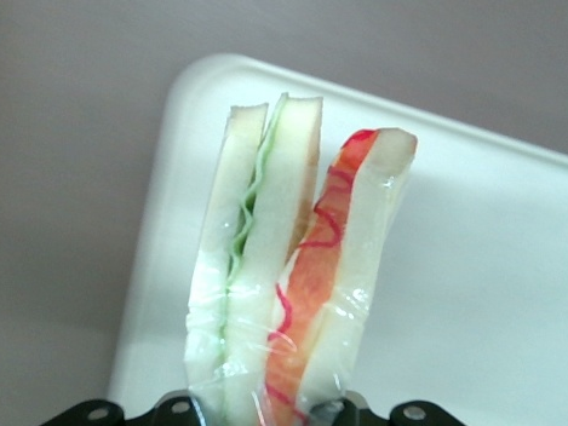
Q1. What depth would a depth sensor at the camera report for the sandwich at (286, 287) in centimeters?
A1. 11.3 cm

Q2. which of the spot at pixel (376, 136) and the spot at pixel (376, 397) does the camera see from farther away
A2. The spot at pixel (376, 397)

Q3. Please tell me the depth of the spot at pixel (389, 86) as seen from the camera. Use centimeters.
A3. 25.0 cm

Q4. Could you estimate how far the spot at pixel (488, 277) is from the camera in centimeters?
A4. 27.0 cm

